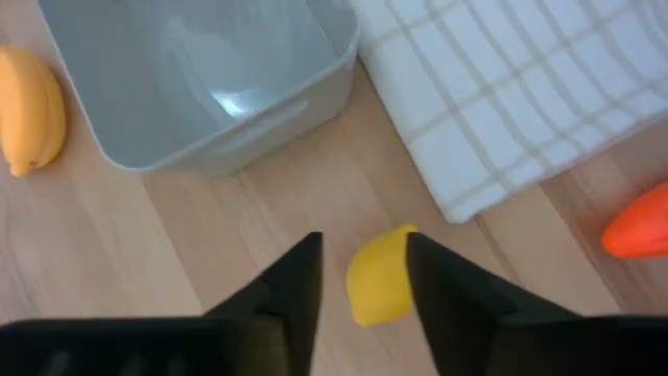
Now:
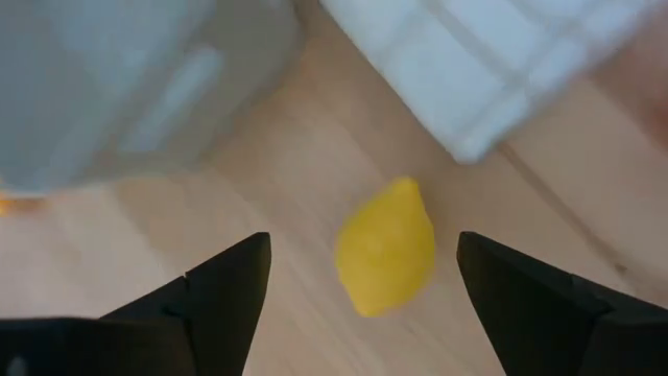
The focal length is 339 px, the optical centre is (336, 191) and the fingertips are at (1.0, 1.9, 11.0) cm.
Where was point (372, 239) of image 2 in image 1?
[377, 267]
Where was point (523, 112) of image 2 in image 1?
[501, 199]
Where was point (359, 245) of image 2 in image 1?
[367, 271]
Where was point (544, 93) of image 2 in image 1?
[516, 190]
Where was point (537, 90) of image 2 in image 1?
[512, 187]
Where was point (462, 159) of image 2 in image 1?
[452, 219]
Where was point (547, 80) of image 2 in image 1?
[519, 182]
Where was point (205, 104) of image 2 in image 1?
[270, 137]
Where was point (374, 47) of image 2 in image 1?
[408, 128]
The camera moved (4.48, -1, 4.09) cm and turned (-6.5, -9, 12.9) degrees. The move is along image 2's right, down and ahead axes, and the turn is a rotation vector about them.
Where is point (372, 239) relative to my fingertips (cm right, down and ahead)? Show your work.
Same point in image 1: (377, 267)
Lens distortion: small
Corrected for the turn = (377, 267) rotated by (6.5, 9, -12.9) degrees = (443, 212)
Shift in x = 443 - 372 = 71 px
Pixels from centre = 443 - 336 = 107 px
Depth = (focal length · move right - pixels from centre · move ahead) / shift = (339 · 4.48 - 107 · 4.09) / 71 = (1518.72 - 437.63) / 71 = 1081.09 / 71 = 15.2 cm
Right of the camera = (x - centre x) · depth / focal length = (372 - 336) · 15.2 / 339 = 1.6 cm
Down from the camera = (y - centre y) · depth / focal length = (239 - 191) · 15.2 / 339 = 2.2 cm
Offset = (right, down, depth) - fingertips = (1.6, 2.2, 15.2) - (1.0, 1.9, 11.0) = (0.6, 0.3, 4.2) cm
Between the fingers? no
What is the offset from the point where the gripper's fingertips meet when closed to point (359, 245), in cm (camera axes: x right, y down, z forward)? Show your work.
Same point in image 1: (367, 271)
Lens distortion: small
Corrected for the turn = (367, 271) rotated by (6.5, 9, -12.9) degrees = (434, 218)
Shift in x = 434 - 359 = 75 px
Pixels from centre = 434 - 336 = 98 px
Depth = (focal length · move right - pixels from centre · move ahead) / shift = (339 · 4.48 - 98 · 4.09) / 75 = (1518.72 - 400.82) / 75 = 1117.9 / 75 = 14.9 cm
Right of the camera = (x - centre x) · depth / focal length = (359 - 336) · 14.9 / 339 = 1.0 cm
Down from the camera = (y - centre y) · depth / focal length = (245 - 191) · 14.9 / 339 = 2.4 cm
Offset = (right, down, depth) - fingertips = (1.0, 2.4, 14.9) - (1.0, 1.9, 11.0) = (0.0, 0.5, 3.9) cm
Between the fingers? no
